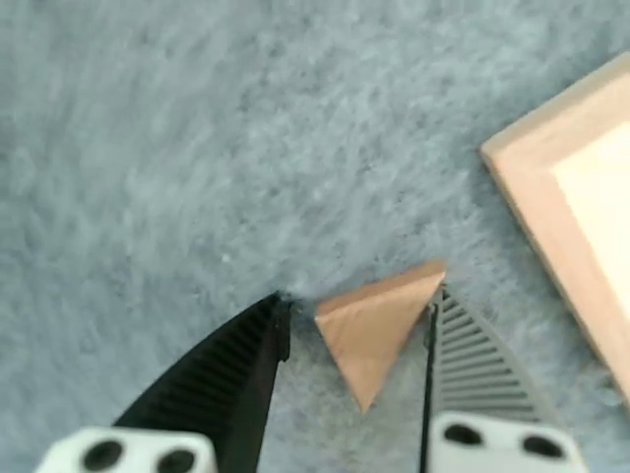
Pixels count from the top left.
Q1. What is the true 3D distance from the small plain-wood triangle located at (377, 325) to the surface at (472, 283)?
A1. Approximately 0.025 m

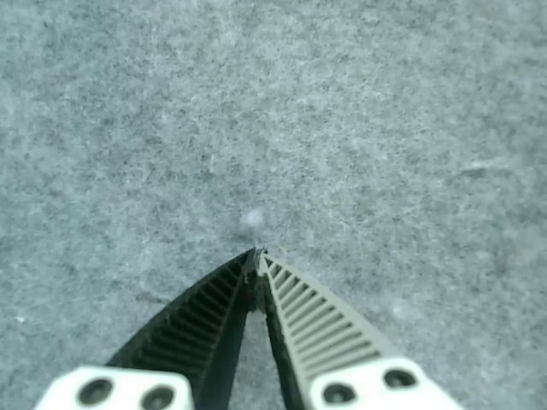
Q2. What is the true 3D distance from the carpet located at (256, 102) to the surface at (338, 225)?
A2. Approximately 0.052 m

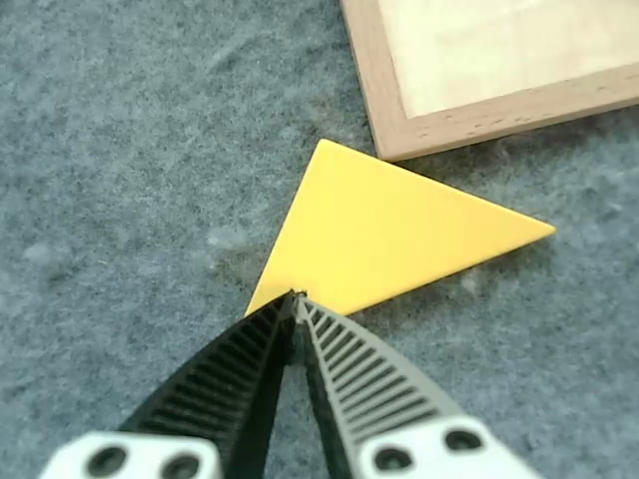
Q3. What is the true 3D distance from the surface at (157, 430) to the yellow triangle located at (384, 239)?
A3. Approximately 0.069 m

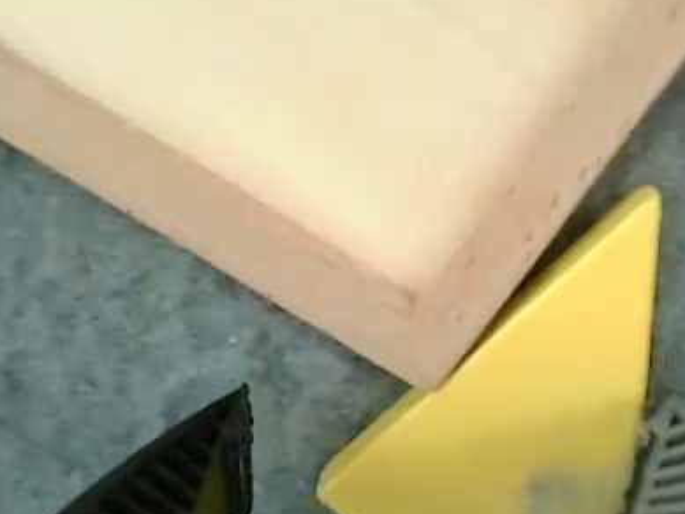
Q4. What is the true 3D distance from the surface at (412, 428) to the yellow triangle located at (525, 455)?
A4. Approximately 0.017 m

